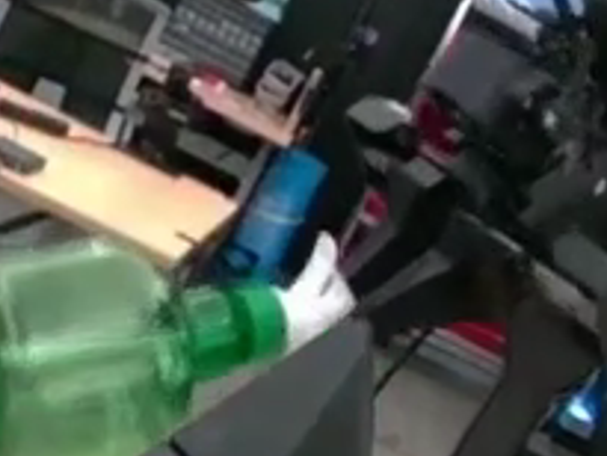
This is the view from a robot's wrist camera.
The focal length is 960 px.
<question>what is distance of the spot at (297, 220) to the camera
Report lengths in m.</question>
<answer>4.061 meters</answer>
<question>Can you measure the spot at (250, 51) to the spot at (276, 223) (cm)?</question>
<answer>103.4 centimeters</answer>
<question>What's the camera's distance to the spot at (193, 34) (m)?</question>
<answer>4.609 meters</answer>
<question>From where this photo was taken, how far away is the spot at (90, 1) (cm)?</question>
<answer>300.9 centimeters</answer>
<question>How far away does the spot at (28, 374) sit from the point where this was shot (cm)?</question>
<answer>34.2 centimeters</answer>
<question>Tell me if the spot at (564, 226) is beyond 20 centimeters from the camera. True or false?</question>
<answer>True</answer>
